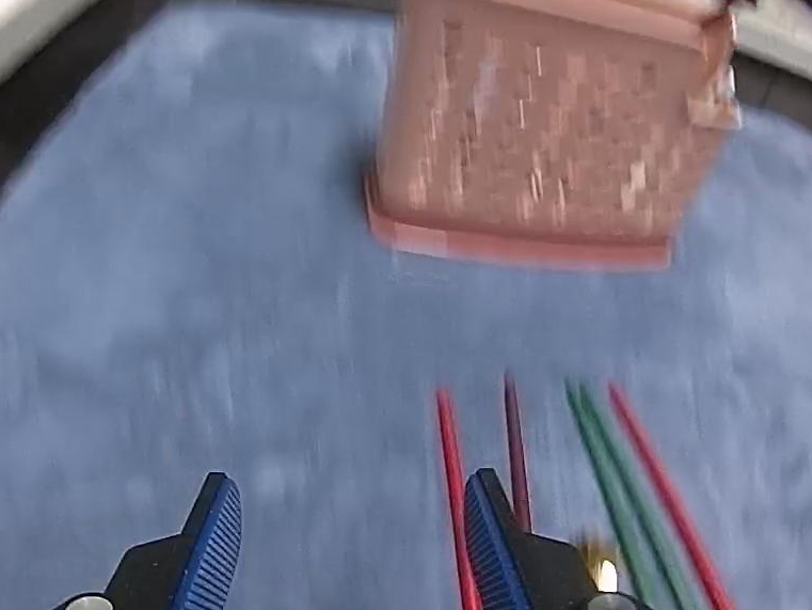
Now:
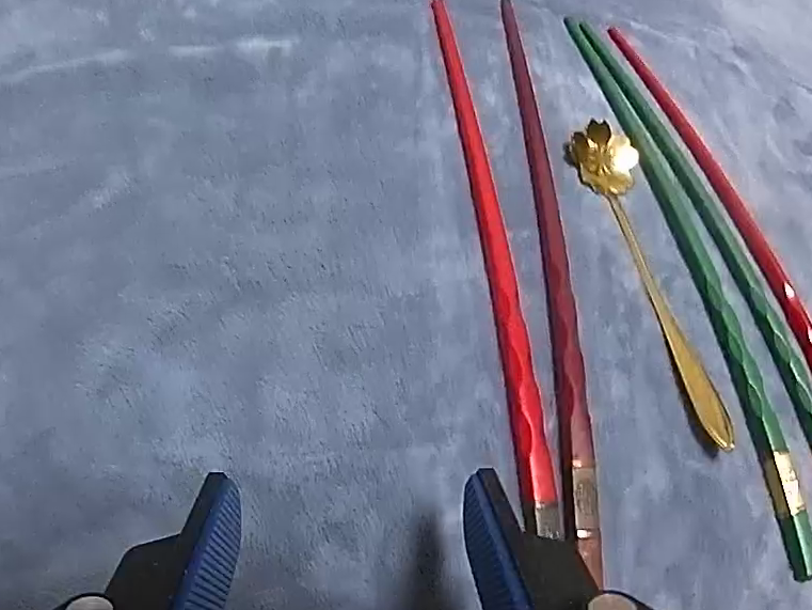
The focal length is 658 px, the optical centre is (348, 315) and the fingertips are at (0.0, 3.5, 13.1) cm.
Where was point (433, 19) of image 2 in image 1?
[438, 418]
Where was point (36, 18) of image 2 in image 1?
[62, 422]
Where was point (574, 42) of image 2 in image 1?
[573, 415]
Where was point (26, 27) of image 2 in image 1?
[53, 431]
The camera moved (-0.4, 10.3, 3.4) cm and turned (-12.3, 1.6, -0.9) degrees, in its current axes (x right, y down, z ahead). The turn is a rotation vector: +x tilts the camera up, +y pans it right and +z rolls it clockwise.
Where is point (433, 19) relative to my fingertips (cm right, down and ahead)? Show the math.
In image 1: (438, 418)
Lens distortion: too large to triangulate
Depth by eye ≈ 24.4 cm
Right of the camera ≈ 3.4 cm
Down from the camera ≈ -11.8 cm
Offset = (right, down, depth) − fingertips = (3.4, -11.8, 24.4) − (0.0, 3.5, 13.1) = (3.4, -15.3, 11.3) cm
If I closed now, would that point be between the fingertips? no
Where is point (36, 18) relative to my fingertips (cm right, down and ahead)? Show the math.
In image 1: (62, 422)
Lens distortion: too large to triangulate
Depth by eye ≈ 21.6 cm
Right of the camera ≈ -12.1 cm
Down from the camera ≈ -11.5 cm
Offset = (right, down, depth) − fingertips = (-12.1, -11.5, 21.6) − (0.0, 3.5, 13.1) = (-12.1, -15.0, 8.5) cm
If I closed now, would that point be between the fingertips? no
